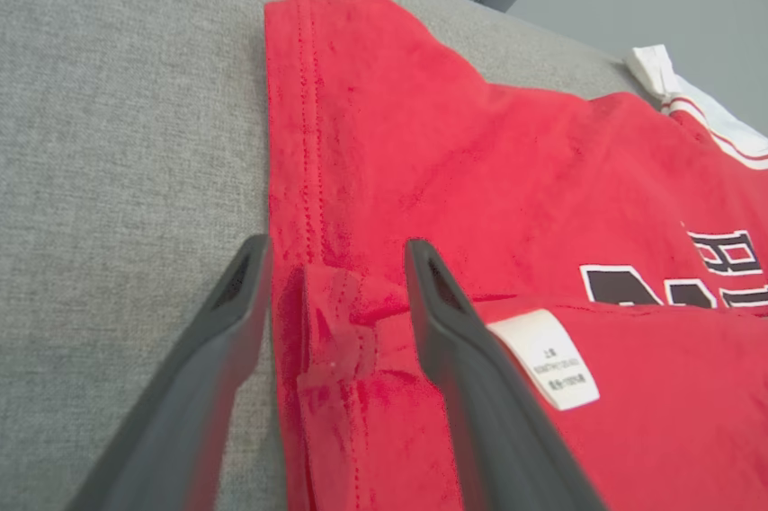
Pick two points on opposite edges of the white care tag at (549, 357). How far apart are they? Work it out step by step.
True size ≈ 3.9 cm
Opposite edges: (516, 316), (587, 403)
Size in the image = √((587 − 516)² + (403 − 316)²) = 112 px
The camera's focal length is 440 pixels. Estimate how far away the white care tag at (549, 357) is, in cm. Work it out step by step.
Distance = focal length × true size / size in the image = 440 × 3.9 / 112 = 15.3 cm
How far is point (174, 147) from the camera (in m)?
0.14
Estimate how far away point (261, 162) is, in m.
0.15
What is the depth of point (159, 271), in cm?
12.5
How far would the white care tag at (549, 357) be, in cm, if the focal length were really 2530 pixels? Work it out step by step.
Distance = focal length × true size / size in the image = 2530 × 3.9 / 112 = 88.1 cm
